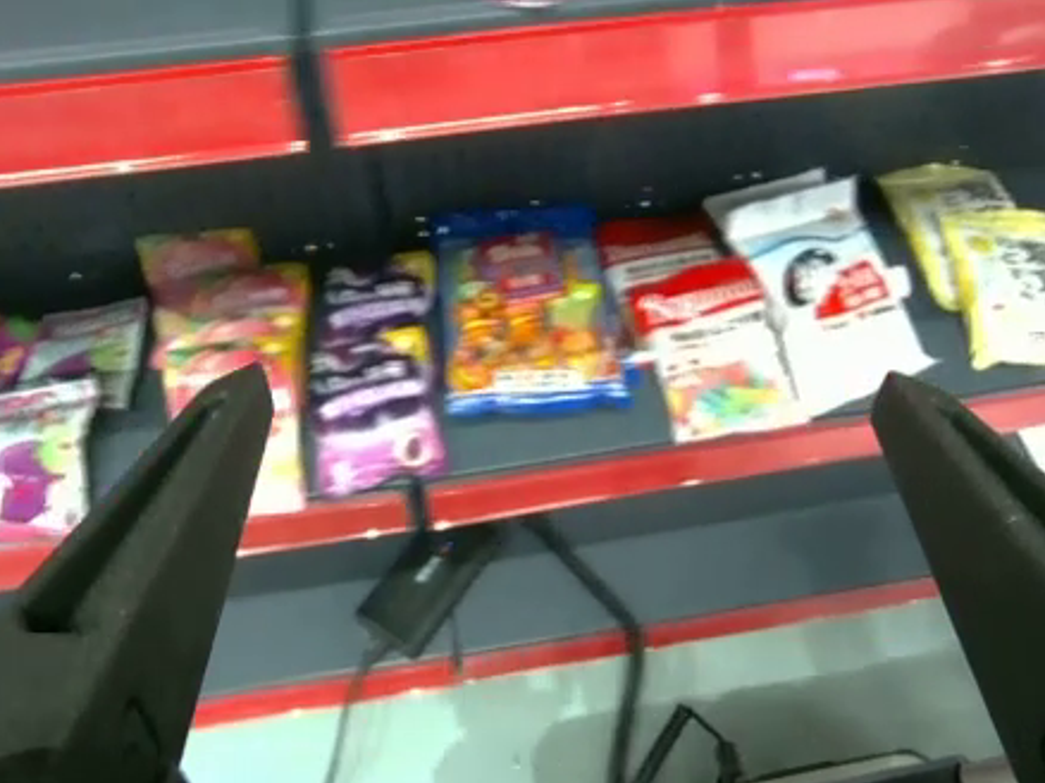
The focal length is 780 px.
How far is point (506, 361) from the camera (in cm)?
71.6
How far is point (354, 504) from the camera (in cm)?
68.7
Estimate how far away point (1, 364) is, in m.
0.758
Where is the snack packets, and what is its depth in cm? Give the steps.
Pixel: (521, 311)
Edges: (444, 317), (615, 306)
Span in the image = √((615 - 444)² + (317 - 306)²) = 171 px
True span ≈ 16.5 cm
Depth = focal length · true span / span in the image = 780 · 16.5 / 171 = 75.3 cm
